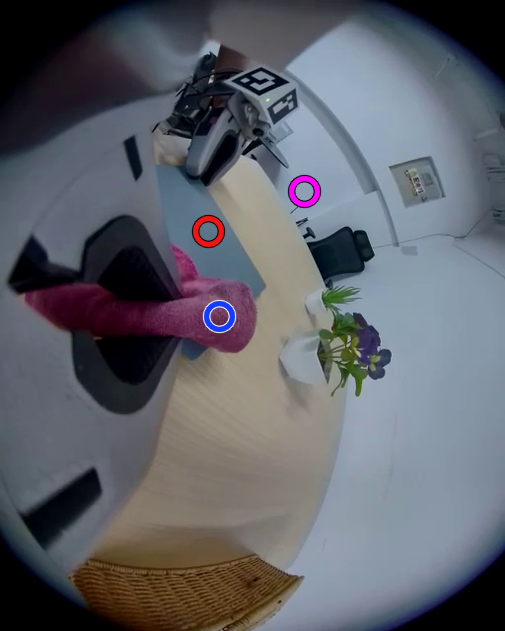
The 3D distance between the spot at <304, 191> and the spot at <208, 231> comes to 210.9 cm.
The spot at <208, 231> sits 16.4 cm from the camera.
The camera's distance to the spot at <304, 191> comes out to 151.4 cm.
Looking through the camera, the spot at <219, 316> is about 9.6 cm away.
